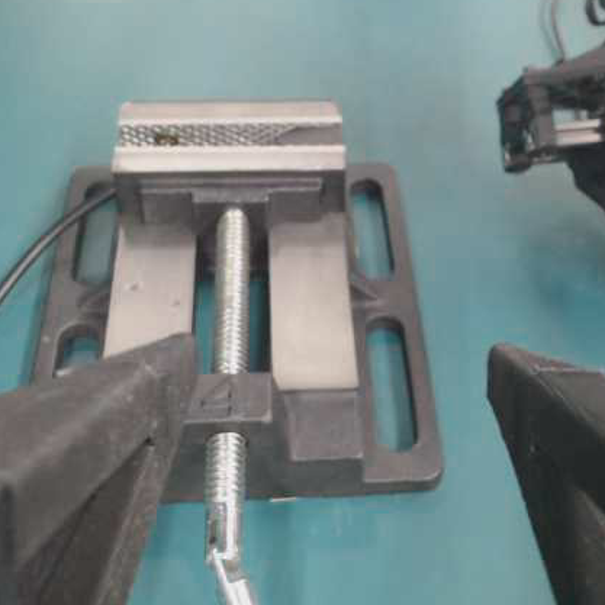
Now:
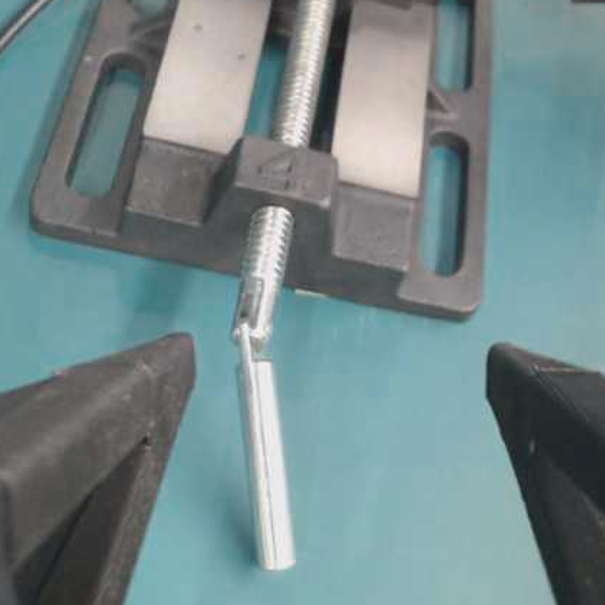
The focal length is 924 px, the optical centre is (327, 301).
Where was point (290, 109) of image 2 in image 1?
[225, 340]
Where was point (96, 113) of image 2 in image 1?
hidden
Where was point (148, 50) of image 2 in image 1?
[97, 316]
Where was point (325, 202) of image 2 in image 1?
[267, 417]
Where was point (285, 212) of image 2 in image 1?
[234, 435]
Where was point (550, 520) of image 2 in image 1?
on the gripper
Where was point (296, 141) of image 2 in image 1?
[234, 368]
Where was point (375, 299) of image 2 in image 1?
[343, 490]
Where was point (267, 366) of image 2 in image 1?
[243, 584]
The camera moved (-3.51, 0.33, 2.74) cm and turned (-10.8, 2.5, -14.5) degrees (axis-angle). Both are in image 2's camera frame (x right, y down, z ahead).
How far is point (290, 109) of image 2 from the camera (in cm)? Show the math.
In image 1: (225, 340)
Lens distortion: small
With the camera's turn undone = (225, 340) rotated by (10.8, -2.5, 14.5) degrees = (198, 134)
Shift in x = 198 − 290 = -92 px
Pixels from centre = 198 − 327 = -129 px
Depth = (focal length × move right − pixels from centre × move ahead) / shift = (924 × (-3.51) − (-129) × 2.74) / (-92) = (-3243.24 − (-353.46)) / (-92) = -2889.78 / (-92) = 31.4 cm
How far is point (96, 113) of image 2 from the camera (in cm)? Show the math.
In image 1: hidden, so can't triangulate
Depth by eye ≈ 34.0 cm
